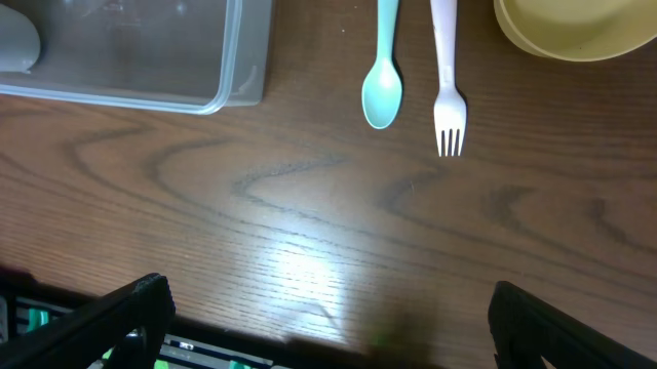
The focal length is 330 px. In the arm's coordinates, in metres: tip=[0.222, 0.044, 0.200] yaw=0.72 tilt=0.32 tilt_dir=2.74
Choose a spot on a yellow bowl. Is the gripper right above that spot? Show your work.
Yellow bowl: pixel (567, 30)
Where the gripper would land: (360, 188)
Error right in the image ≈ 0.157 m
Error up in the image ≈ 0.129 m
Image right, in the arm's axes = (cos(yaw), sin(yaw)) = (cos(0.72), sin(0.72)) = (0.752, 0.659)
Image up, in the arm's axes = (-sin(yaw), cos(yaw)) = (-0.659, 0.752)
Move = error right · image right + error up · image up = 0.157 · (0.752, 0.659) + 0.129 · (-0.659, 0.752) = (0.033, 0.200) m
New position = tip + move = (0.222, 0.044) + (0.033, 0.200) = (0.255, 0.244) m
Distance to move = √(0.033² + 0.200²) = 0.203 m
Lined up (within 0.02 m)? 0.203 ≥ 0.02, so no
